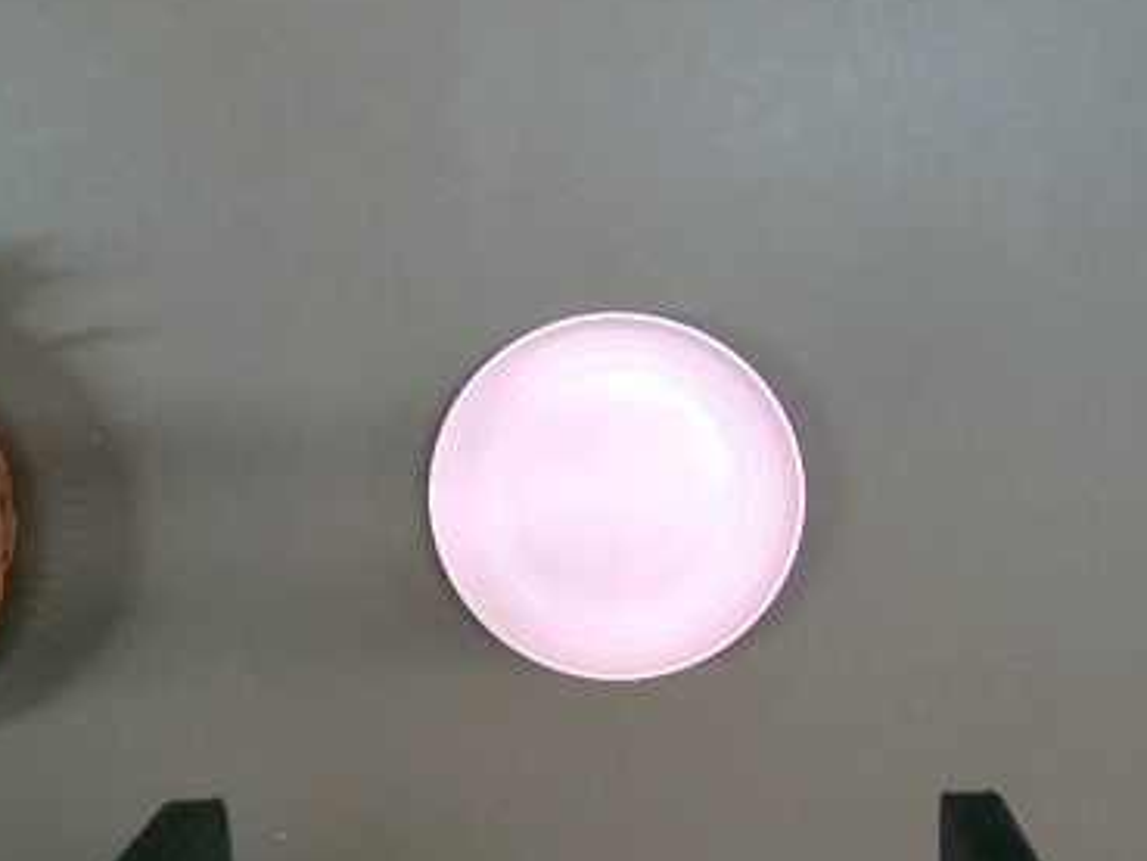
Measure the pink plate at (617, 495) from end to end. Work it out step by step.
Physical size: about 20.1 cm
Opposite edges: (427, 497), (806, 497)
Size in the image = 806 - 427 = 379 px
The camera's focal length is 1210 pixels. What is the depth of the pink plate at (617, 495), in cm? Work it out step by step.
Distance = focal length * physical size / size in the image = 1210 * 20.1 / 379 = 64.2 cm
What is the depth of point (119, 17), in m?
0.627
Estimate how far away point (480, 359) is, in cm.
64.9
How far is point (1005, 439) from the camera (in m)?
0.655
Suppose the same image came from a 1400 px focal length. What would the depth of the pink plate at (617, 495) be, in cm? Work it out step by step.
Distance = focal length * physical size / size in the image = 1400 * 20.1 / 379 = 74.2 cm
